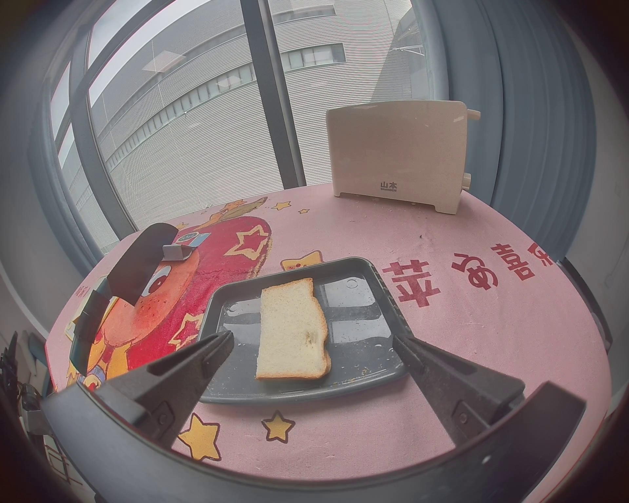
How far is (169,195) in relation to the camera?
32.28 inches

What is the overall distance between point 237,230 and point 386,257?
24.5cm

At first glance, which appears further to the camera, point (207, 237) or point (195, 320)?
point (207, 237)

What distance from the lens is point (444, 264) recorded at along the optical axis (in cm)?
15.0

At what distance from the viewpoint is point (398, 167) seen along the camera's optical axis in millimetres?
226

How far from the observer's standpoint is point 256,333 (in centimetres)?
12.6

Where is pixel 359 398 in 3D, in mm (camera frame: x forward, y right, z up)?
(81, 26, -87)

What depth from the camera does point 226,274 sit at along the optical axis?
0.20 metres

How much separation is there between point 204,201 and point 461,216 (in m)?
1.08

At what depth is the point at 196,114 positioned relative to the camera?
56.0 centimetres

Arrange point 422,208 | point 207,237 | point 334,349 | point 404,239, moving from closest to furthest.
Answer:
point 334,349
point 404,239
point 422,208
point 207,237

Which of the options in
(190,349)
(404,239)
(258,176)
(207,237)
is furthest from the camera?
(258,176)

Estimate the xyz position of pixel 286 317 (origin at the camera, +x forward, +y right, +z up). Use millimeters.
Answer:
(122, -21, -48)

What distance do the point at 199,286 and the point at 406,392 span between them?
22.9 cm

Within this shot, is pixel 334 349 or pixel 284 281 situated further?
pixel 284 281

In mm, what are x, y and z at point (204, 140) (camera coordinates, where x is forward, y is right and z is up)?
(641, -525, 532)

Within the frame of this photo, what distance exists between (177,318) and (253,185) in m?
0.76

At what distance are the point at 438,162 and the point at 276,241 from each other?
0.25 m

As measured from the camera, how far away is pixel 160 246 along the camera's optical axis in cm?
23.5

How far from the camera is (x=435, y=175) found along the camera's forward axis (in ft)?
0.66

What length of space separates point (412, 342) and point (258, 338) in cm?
10.8

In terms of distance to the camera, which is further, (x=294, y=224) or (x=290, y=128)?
(x=290, y=128)

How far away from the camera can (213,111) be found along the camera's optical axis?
55.9 centimetres
